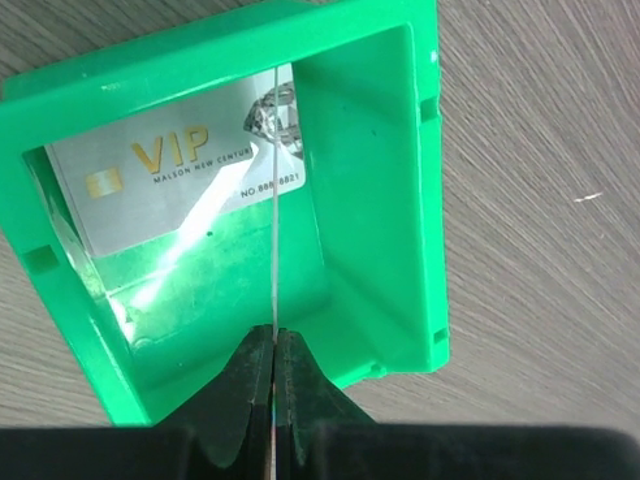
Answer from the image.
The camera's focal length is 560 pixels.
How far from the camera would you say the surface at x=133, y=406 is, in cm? About 15.7 cm.
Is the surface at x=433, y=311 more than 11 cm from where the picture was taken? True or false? True
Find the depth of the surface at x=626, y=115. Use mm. The depth is 341 mm.
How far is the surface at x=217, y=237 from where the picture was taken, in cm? Roughly 23.4 cm.
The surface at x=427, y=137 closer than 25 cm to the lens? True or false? True
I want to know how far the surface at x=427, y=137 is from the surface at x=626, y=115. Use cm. 23.1 cm
